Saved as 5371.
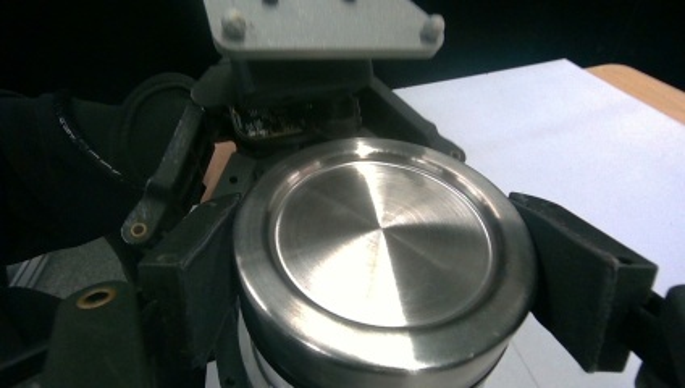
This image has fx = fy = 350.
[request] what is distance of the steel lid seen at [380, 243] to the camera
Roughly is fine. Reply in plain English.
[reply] It's about 75 mm away.
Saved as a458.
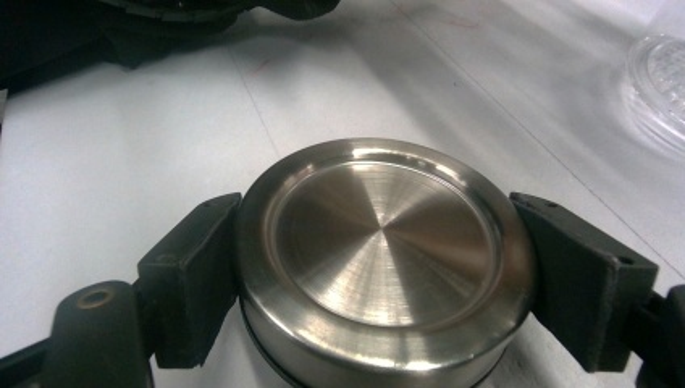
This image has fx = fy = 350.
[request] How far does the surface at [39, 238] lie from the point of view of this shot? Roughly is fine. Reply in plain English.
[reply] Estimated at 123 mm.
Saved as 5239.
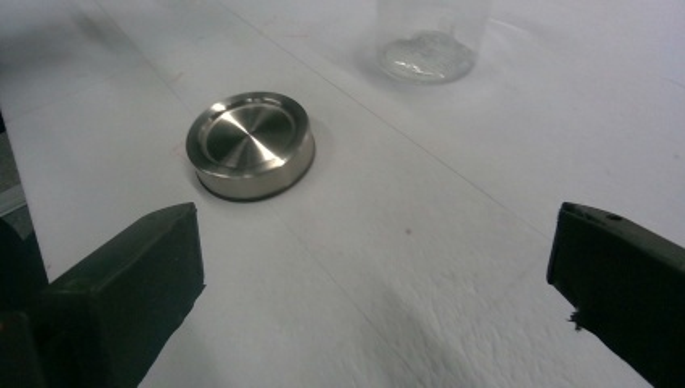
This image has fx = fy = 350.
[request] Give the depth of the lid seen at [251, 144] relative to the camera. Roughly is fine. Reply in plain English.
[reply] 197 mm from the camera.
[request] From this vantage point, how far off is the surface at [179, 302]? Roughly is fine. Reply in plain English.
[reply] The surface at [179, 302] sits about 74 mm away.
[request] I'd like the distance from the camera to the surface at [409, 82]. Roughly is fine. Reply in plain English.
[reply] The surface at [409, 82] sits about 252 mm away.
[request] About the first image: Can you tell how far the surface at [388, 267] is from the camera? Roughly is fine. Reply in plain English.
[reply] 71 mm or so.
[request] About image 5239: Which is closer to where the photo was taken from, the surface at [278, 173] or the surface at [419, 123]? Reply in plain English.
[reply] The closer one is the surface at [278, 173].
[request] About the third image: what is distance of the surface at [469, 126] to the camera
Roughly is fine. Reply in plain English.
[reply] Somewhere near 221 mm.
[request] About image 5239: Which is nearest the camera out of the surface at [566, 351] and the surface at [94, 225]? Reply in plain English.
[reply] It looks like the surface at [566, 351] is nearer.
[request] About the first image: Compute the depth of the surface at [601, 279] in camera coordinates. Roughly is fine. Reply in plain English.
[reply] That's 62 mm.
